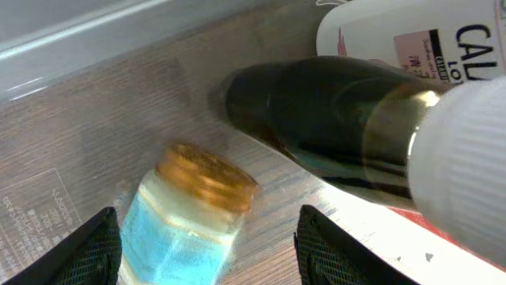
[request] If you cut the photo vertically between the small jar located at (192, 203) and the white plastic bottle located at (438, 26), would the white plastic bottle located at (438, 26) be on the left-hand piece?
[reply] no
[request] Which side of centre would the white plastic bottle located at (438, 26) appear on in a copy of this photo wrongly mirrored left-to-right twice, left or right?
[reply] right
